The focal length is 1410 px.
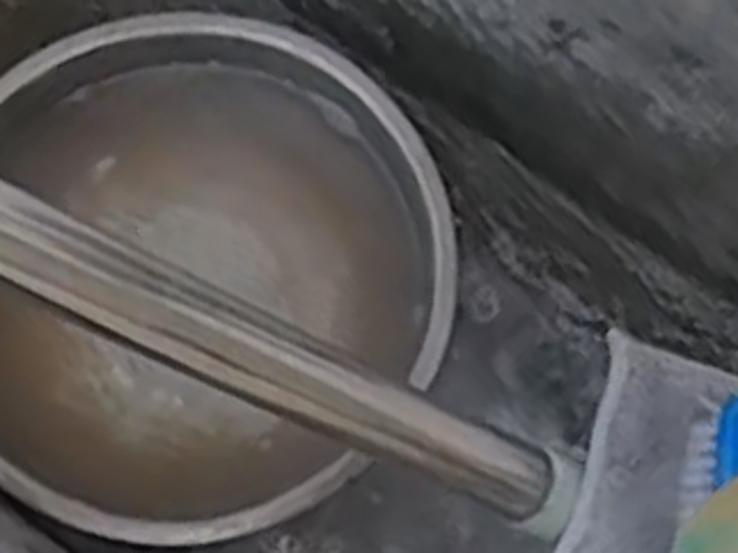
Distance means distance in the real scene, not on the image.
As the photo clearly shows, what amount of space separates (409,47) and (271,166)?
9.7 cm

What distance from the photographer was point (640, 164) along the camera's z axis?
2.360 feet

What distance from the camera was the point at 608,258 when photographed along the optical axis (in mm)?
749

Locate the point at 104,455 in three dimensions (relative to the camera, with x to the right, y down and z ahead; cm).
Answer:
(-12.9, 8.7, 68.1)

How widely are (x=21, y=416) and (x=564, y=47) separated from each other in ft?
1.016

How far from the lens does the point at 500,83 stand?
2.365ft

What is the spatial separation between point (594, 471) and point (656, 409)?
29mm

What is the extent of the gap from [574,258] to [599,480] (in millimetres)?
306

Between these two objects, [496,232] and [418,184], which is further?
[496,232]

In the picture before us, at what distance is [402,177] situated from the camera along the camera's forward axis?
67.6 cm

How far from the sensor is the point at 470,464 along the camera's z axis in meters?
0.437

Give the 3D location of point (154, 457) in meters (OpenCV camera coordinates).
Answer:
(-0.104, 0.088, 0.683)

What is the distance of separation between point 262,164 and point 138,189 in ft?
0.208

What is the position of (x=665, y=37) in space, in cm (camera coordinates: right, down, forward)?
(12.8, -10.3, 62.1)

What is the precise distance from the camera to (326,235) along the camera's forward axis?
71.3 cm

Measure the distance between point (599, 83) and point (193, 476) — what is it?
0.884 feet

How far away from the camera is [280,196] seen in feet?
2.336

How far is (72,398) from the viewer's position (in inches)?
26.76

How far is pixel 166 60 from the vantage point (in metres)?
0.699
